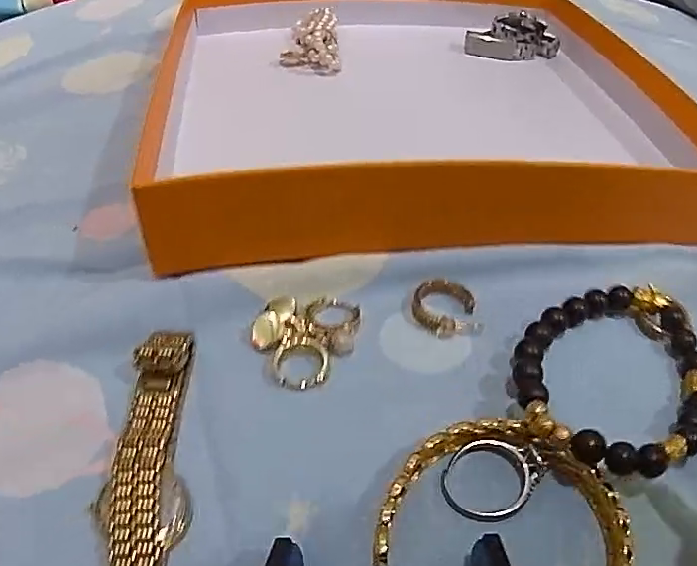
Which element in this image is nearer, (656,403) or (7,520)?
(7,520)

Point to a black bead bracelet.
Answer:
(541, 335)

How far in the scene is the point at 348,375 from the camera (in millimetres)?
153

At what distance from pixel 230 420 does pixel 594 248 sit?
125 mm

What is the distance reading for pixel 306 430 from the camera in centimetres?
14.1

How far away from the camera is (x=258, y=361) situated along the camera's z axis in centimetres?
15.5

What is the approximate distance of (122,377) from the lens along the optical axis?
0.151m

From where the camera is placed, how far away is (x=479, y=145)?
0.234 meters

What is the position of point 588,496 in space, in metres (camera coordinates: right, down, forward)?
(0.056, 0.048, 0.128)

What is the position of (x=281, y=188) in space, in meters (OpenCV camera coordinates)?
(-0.018, -0.025, 0.159)

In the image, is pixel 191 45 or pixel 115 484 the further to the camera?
pixel 191 45

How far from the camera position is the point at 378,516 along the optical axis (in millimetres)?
125

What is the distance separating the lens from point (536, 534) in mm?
122

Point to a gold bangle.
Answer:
[616,538]

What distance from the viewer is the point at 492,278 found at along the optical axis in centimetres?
17.7

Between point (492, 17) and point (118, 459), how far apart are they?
0.310m

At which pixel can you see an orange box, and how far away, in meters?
(452,221), 0.175 meters

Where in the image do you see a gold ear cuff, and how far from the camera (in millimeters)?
(442, 305), 170 millimeters

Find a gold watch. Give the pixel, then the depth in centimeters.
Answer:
(149, 469), 13.0 centimeters

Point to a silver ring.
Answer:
(487, 513)

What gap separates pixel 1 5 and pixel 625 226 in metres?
0.484

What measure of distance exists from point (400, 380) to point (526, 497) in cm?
4.3
